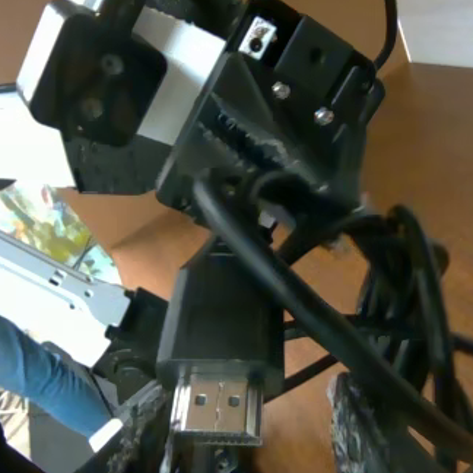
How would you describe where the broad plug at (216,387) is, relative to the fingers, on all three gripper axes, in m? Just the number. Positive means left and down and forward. [0.010, -0.004, -0.002]
